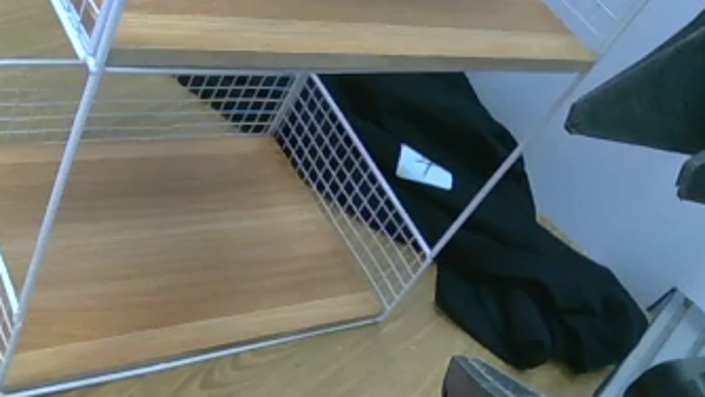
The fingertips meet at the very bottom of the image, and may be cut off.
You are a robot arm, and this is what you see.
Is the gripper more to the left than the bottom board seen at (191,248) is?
no
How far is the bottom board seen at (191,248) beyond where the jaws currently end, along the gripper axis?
Close to 311 millimetres.
